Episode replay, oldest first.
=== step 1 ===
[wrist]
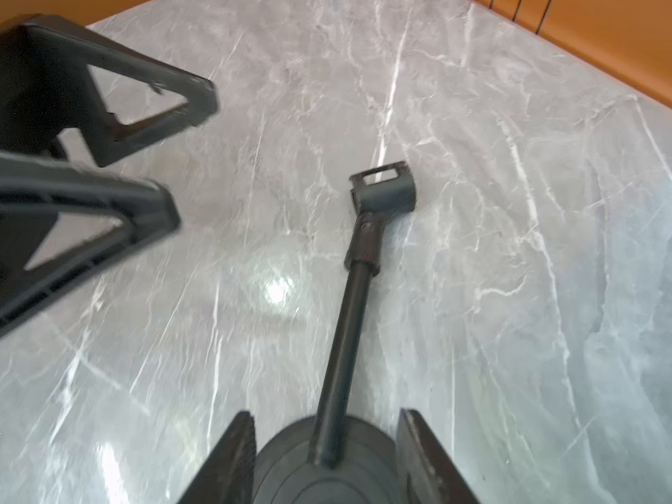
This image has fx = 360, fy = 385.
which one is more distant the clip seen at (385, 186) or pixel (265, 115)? Farther: pixel (265, 115)
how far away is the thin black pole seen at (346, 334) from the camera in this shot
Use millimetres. That's 224 mm.
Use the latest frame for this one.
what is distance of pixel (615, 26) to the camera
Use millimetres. 365 mm, roughly.
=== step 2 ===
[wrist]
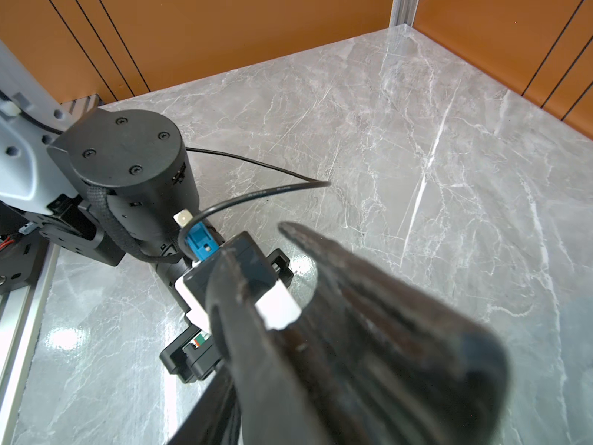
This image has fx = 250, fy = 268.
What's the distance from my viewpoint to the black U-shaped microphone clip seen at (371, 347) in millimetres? Depth: 151 mm.
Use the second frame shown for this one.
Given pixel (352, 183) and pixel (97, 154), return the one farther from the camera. Probably pixel (352, 183).
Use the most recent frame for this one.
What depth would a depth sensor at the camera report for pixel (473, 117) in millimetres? About 380 mm from the camera.
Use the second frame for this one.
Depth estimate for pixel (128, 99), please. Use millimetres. About 503 mm from the camera.
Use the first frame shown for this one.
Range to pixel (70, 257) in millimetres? That's 110 mm.
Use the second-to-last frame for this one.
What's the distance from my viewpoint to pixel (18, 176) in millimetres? Depth: 90 mm.
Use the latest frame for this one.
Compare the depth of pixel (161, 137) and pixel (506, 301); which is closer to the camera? Pixel (161, 137) sits closer.
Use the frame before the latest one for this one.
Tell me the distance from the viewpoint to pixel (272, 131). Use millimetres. Roughly 351 mm.
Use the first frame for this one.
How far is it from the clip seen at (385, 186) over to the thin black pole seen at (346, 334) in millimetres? About 108 mm apart.
